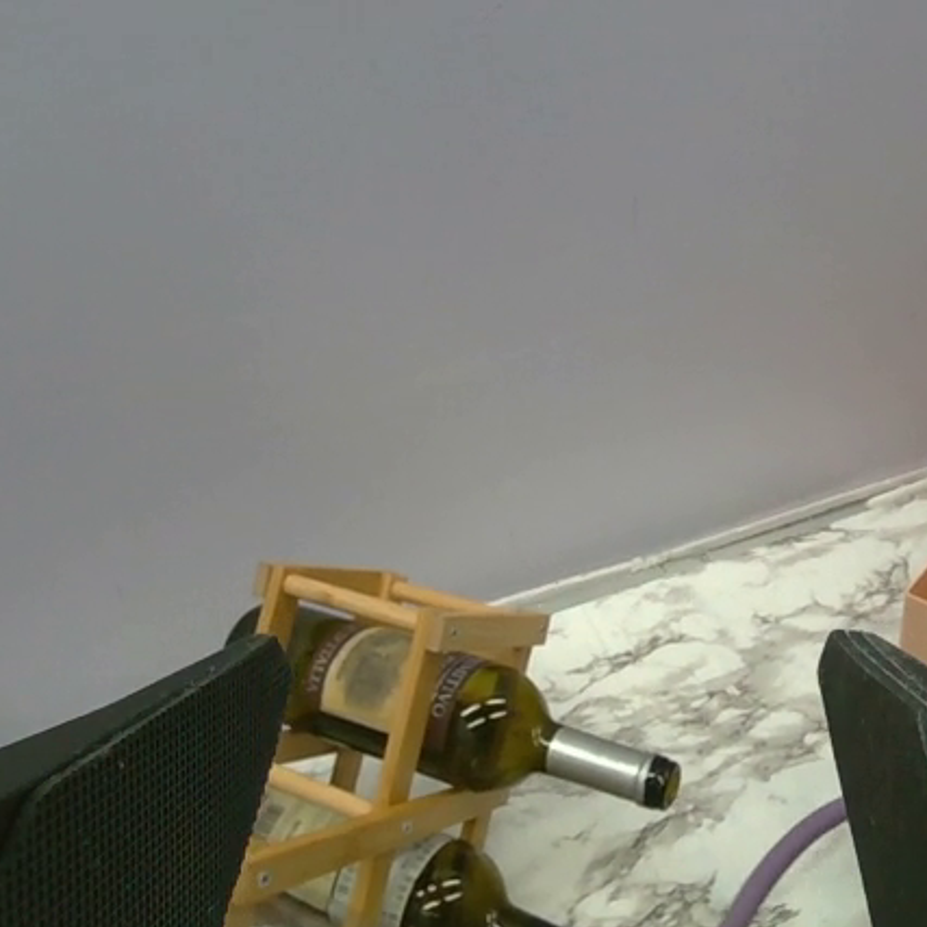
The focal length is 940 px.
The wine rack at x=452, y=624 is positioned to the gripper's left.
Measured from the fingertips, the wine bottle at x=498, y=739 is 39 centimeters away.
The along-axis distance from the fingertips to the wine rack at x=452, y=624 works out to 20 centimeters.
